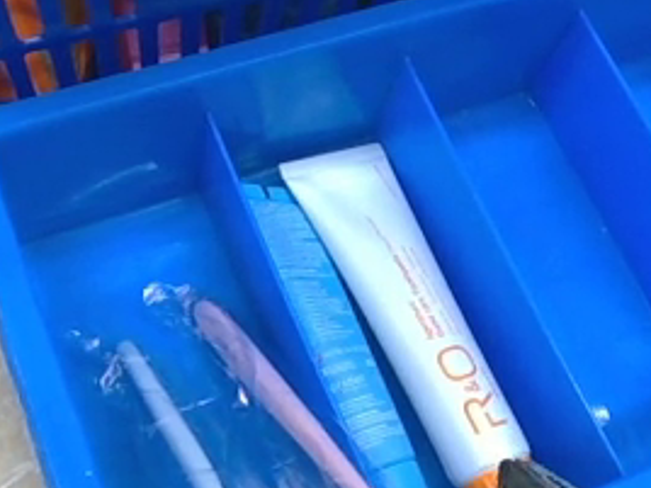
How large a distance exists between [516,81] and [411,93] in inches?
3.16

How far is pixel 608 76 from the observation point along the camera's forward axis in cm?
39.9

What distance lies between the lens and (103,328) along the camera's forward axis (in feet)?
1.21

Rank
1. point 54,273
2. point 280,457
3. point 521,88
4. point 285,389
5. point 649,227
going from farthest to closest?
point 521,88, point 649,227, point 54,273, point 280,457, point 285,389

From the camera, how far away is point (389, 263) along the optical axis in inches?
14.91

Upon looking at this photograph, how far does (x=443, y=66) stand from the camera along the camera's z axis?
1.305 ft

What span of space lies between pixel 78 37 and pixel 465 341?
178 millimetres

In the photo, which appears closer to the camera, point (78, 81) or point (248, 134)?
point (78, 81)

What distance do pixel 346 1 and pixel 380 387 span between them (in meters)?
0.15

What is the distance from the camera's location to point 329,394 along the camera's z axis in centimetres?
32.1

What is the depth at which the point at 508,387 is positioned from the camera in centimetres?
36.7

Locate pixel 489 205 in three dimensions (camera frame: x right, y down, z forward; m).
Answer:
(0.072, -0.016, 0.424)

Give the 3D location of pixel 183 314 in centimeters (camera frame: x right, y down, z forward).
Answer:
(-5.7, 2.8, 37.6)

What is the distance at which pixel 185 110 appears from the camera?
0.35 metres

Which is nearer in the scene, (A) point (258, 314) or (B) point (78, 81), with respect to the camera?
(B) point (78, 81)

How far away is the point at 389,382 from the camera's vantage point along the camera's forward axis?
371mm

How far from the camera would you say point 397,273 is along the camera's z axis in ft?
1.23

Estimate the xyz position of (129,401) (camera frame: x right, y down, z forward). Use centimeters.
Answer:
(-7.4, 6.0, 35.3)

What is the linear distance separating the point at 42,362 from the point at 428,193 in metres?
0.18

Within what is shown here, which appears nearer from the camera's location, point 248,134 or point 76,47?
point 76,47

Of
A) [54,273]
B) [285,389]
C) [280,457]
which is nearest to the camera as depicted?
[285,389]

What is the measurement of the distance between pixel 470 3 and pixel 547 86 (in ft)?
0.28

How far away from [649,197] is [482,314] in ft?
0.28
